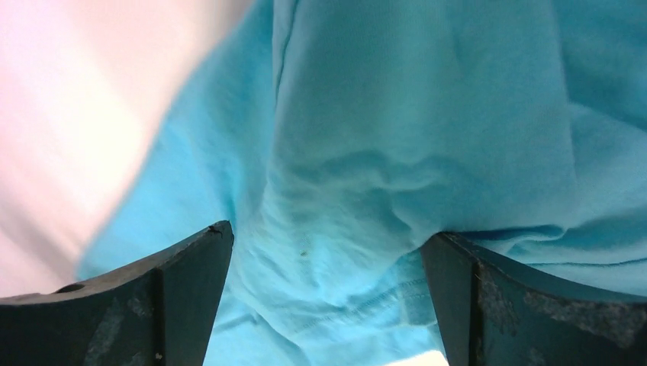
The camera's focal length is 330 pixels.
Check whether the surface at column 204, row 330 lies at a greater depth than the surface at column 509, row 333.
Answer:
Yes.
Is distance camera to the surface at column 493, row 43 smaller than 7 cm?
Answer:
No.
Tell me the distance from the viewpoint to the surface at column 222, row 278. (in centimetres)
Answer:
13.5
